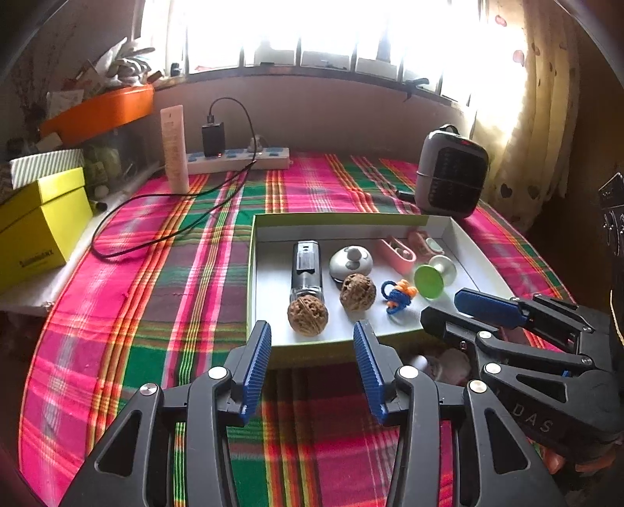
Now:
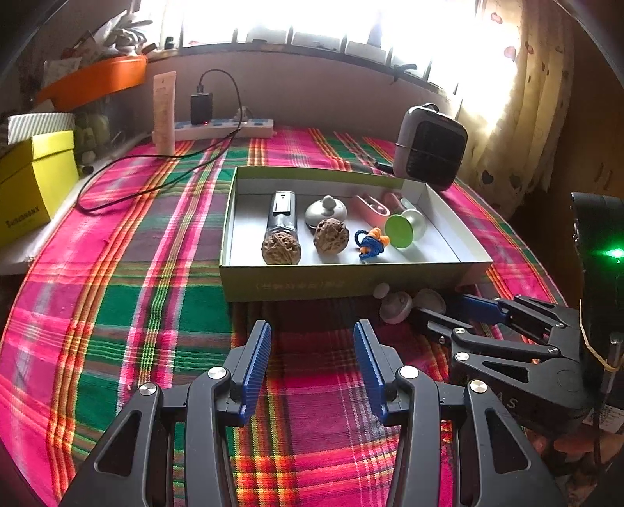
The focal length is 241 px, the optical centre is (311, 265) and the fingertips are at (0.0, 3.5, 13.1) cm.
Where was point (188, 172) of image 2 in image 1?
[204, 215]
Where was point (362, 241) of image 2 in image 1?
[389, 295]
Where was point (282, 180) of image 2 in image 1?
[304, 226]
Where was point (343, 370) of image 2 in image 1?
[370, 432]
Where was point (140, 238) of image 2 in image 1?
[160, 294]
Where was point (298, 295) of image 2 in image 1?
[327, 362]
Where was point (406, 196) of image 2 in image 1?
[431, 234]
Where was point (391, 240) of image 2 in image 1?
[420, 290]
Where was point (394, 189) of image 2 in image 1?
[419, 227]
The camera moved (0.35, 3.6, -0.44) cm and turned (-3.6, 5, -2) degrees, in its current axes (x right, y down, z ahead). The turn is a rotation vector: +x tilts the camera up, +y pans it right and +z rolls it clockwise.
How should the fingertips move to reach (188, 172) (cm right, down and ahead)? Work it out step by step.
In image 1: (204, 215)
Lens distortion: too large to triangulate
Depth ≈ 26.7 cm
Right of the camera ≈ -16.1 cm
Down from the camera ≈ -12.0 cm
Offset = (right, down, depth) - fingertips = (-16.1, -12.0, 26.7) - (0.0, 3.5, 13.1) = (-16.1, -15.5, 13.6) cm
Between the fingers? no
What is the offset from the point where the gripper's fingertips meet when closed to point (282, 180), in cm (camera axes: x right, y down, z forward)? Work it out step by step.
In image 1: (304, 226)
Lens distortion: too large to triangulate
Depth ≈ 25.1 cm
Right of the camera ≈ -3.1 cm
Down from the camera ≈ -9.3 cm
Offset = (right, down, depth) - fingertips = (-3.1, -9.3, 25.1) - (0.0, 3.5, 13.1) = (-3.1, -12.8, 12.0) cm
Between the fingers? no
